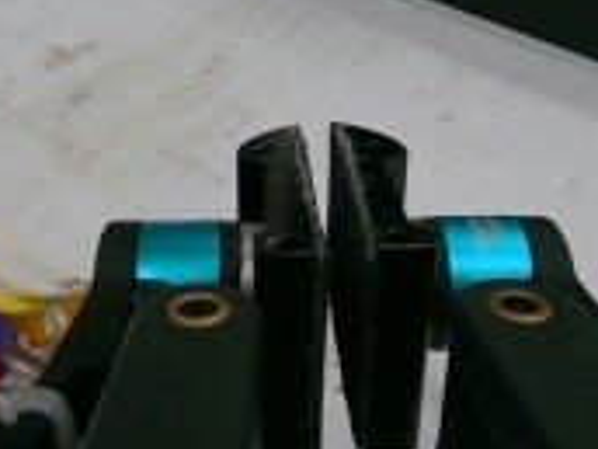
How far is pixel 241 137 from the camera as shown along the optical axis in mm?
237

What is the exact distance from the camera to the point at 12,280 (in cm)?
18.8

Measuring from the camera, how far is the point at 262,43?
27.2 centimetres

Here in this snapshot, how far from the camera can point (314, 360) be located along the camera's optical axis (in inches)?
3.45

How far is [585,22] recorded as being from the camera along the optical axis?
0.232 metres

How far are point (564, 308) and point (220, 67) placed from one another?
0.671 feet

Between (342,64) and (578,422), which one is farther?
(342,64)

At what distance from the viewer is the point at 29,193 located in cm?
23.3

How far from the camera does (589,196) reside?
7.94 inches

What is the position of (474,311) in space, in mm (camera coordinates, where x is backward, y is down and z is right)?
(-76, 9, 17)

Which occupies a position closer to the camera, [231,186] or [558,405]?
[558,405]

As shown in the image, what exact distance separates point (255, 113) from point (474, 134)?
0.069 metres

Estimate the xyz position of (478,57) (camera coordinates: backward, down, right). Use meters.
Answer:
(-0.249, -0.054, 0.057)

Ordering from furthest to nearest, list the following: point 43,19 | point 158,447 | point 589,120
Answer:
point 43,19, point 589,120, point 158,447

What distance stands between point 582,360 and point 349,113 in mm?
175

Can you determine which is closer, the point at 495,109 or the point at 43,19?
the point at 495,109

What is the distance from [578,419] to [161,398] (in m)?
0.034

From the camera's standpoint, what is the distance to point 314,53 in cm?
26.3

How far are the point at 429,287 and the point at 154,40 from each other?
0.222 metres

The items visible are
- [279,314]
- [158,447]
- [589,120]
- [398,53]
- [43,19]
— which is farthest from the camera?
[43,19]

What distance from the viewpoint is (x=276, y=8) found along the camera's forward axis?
0.286 metres

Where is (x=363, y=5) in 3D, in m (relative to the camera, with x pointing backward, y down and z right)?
(-0.279, -0.080, 0.023)

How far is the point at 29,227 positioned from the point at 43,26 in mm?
117
